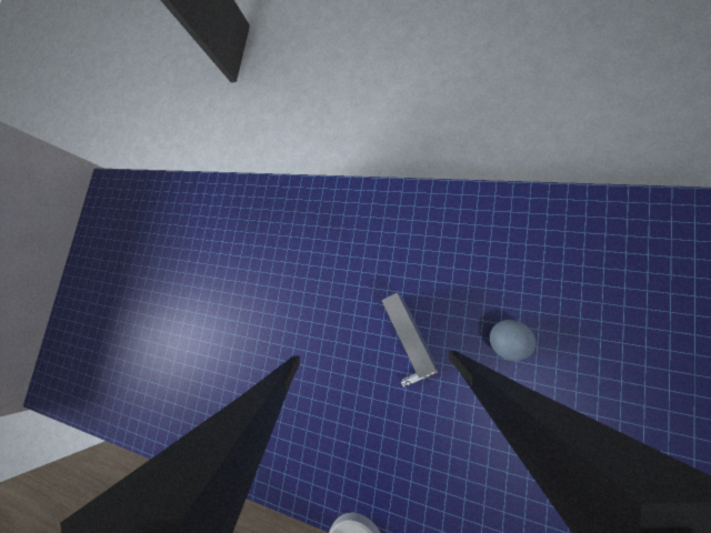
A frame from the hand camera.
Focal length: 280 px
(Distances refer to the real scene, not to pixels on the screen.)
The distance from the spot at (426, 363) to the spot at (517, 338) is 5.0 inches.
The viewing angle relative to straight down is 18°.
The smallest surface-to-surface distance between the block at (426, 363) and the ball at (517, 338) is 3.3 inches.
